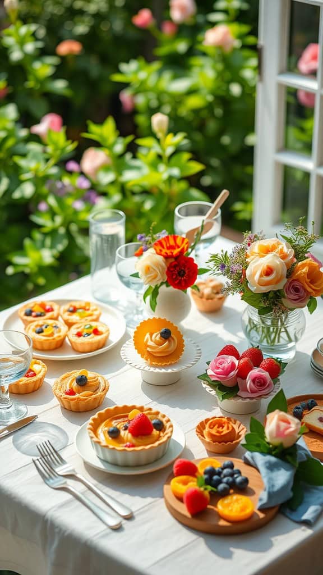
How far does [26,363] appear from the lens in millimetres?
1582

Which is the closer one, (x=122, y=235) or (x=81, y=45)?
(x=122, y=235)

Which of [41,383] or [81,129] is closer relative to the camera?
[41,383]

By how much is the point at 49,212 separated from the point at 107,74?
4.32 feet

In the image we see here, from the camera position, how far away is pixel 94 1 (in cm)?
406

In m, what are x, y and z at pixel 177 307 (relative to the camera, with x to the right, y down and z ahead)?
(0.04, 0.05, 1.85)

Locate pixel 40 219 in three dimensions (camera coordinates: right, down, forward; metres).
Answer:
(-0.49, -0.27, 2.94)

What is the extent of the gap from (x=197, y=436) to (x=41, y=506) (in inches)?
13.6

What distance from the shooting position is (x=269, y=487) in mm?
1322

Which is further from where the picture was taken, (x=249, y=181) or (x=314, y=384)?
(x=249, y=181)

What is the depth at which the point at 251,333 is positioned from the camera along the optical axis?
5.84ft

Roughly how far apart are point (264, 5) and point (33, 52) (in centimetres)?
120

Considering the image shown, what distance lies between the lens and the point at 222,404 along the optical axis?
159 cm

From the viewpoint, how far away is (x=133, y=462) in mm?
1428

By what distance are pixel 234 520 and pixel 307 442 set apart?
0.96 feet

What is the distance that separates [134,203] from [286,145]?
677 mm

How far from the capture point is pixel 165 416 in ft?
4.98

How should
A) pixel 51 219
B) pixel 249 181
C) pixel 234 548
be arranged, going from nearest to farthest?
pixel 234 548 < pixel 51 219 < pixel 249 181

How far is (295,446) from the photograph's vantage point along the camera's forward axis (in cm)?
138

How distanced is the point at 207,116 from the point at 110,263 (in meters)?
1.78

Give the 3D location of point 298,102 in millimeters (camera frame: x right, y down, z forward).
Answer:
(528, -711, 2807)

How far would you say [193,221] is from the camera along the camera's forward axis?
214 centimetres

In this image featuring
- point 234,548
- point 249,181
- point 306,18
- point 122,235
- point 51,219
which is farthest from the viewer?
point 249,181
